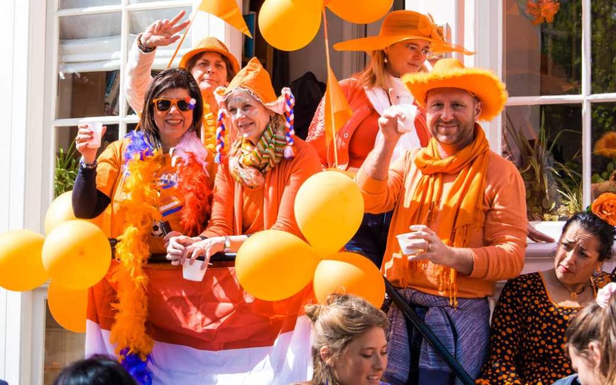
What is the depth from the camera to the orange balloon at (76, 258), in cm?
714.1
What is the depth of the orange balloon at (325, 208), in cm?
665.6
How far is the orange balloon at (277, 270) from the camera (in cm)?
669.9
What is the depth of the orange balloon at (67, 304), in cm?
809.4
